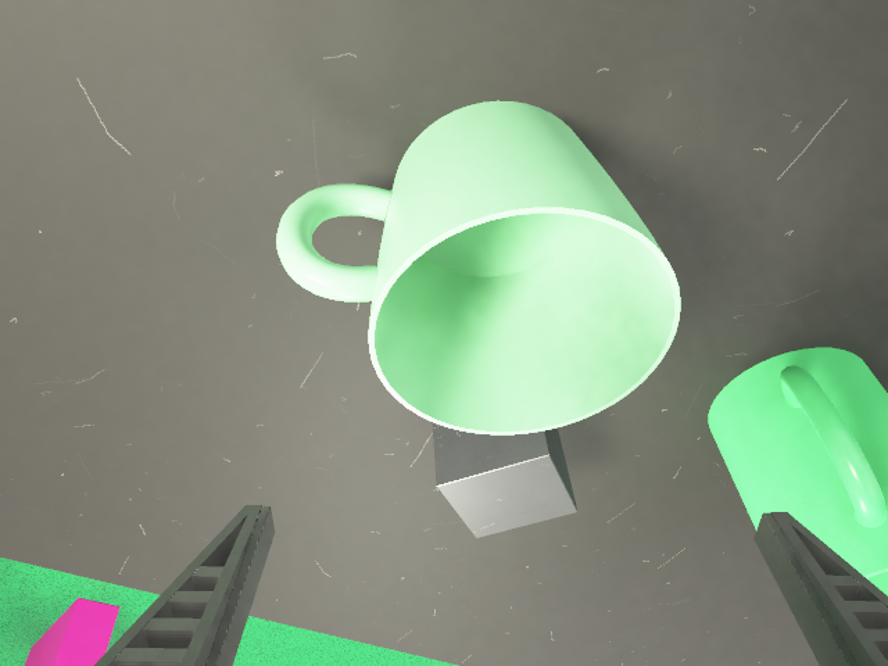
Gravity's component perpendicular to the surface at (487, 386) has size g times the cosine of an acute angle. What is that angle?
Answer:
86°
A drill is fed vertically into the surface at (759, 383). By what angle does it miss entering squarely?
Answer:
90°
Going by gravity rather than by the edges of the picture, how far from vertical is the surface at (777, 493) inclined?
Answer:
0°
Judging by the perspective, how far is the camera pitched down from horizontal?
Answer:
46°
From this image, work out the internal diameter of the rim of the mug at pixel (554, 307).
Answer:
3.2 inches
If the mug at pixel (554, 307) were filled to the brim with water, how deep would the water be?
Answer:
2.8 inches
